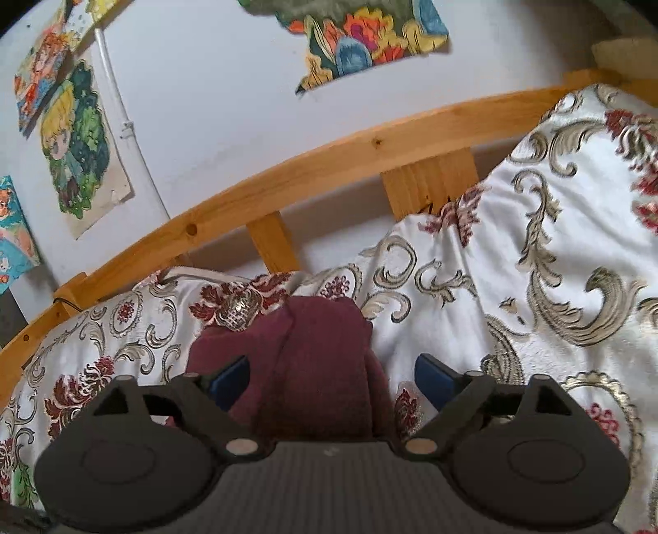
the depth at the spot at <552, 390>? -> Around 72 mm.
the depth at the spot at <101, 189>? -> Around 465 mm.
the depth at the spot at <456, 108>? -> Around 293 mm.
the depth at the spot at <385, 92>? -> Around 355 mm.
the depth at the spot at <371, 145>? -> Around 330 mm.
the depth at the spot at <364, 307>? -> Around 282 mm.
